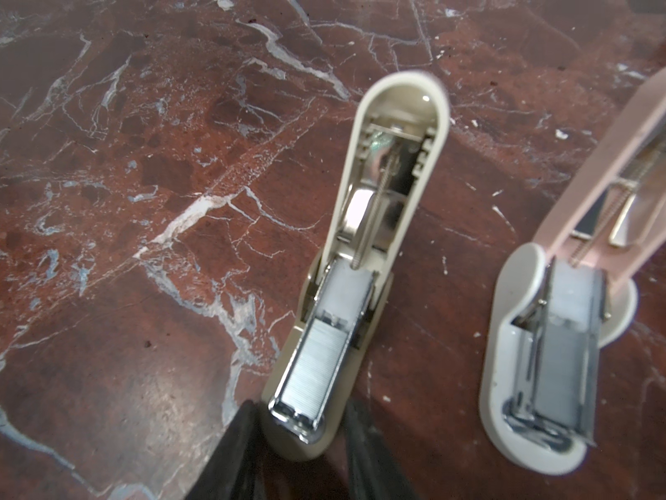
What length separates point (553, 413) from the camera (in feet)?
0.296

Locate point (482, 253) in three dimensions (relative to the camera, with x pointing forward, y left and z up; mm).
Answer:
(131, -63, -2)

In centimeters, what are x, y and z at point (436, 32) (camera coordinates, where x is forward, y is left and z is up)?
(20.9, -7.0, 14.2)

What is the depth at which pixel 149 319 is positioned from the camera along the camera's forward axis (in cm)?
11.1

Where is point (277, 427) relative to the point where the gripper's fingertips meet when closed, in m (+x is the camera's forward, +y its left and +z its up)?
(-0.002, 0.005, -0.004)

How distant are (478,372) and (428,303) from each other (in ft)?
0.089

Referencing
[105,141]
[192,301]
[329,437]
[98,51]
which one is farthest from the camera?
[98,51]

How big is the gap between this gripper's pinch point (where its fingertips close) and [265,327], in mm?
32

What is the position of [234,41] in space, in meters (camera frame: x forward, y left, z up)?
(0.204, 0.074, 0.146)

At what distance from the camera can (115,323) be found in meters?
0.109

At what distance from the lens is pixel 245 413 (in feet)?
0.266

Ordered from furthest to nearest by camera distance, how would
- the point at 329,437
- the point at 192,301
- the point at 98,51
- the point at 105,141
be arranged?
the point at 98,51 > the point at 105,141 > the point at 192,301 > the point at 329,437

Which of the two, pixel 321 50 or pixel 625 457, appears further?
pixel 321 50

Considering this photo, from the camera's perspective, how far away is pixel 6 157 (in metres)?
0.148

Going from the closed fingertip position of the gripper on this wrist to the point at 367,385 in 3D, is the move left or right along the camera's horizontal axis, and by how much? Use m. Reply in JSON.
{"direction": "right", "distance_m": 0.025}

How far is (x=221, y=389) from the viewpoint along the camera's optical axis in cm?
10.1

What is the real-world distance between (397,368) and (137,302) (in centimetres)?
11.1

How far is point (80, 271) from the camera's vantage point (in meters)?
0.119

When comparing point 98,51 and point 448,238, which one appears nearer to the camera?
point 448,238

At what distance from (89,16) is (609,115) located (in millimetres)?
382

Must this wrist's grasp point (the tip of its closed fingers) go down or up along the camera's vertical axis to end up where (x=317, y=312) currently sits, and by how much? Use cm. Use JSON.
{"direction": "up", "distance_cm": 3.2}

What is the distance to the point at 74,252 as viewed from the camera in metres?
0.123

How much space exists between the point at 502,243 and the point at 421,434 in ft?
0.271

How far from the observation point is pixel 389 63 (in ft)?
0.632

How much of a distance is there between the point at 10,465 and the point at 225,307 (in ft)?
0.293

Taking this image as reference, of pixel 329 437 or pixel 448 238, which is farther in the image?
pixel 448 238

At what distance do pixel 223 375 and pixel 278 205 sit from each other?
7.6cm
